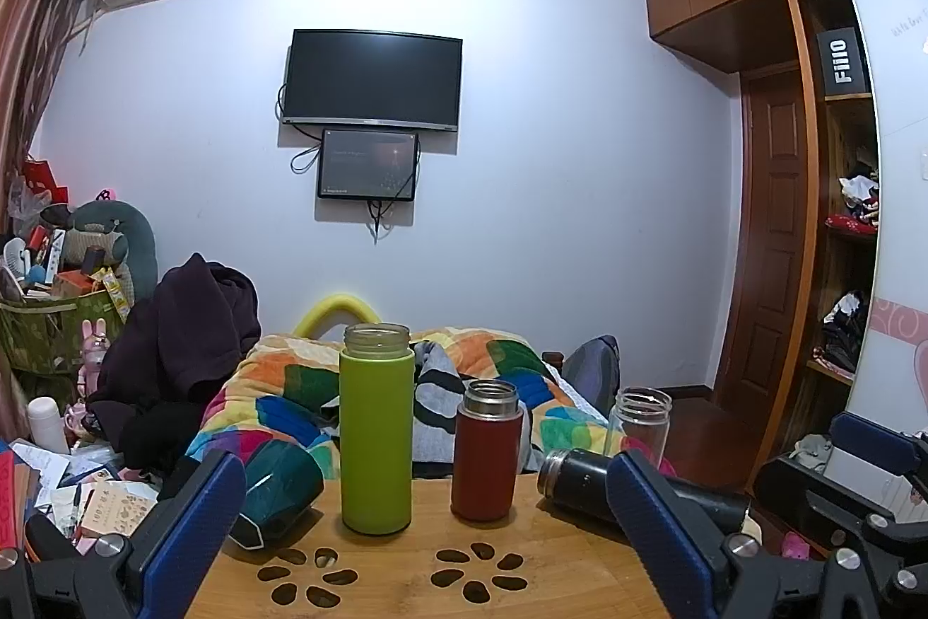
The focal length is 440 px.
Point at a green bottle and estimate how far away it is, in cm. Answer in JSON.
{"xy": [377, 361], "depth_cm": 32.6}
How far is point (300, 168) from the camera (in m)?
1.683
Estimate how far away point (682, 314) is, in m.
2.160
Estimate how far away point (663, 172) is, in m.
1.941
